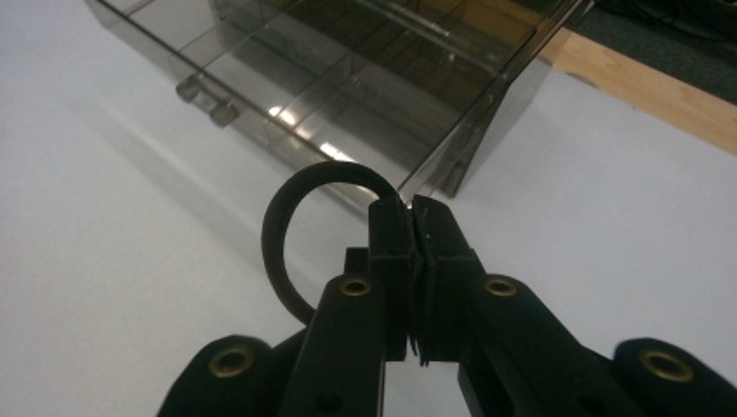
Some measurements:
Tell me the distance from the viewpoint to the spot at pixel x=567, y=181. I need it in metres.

0.278 metres

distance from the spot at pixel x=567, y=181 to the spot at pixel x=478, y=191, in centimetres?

7.0 centimetres

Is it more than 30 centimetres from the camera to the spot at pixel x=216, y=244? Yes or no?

No

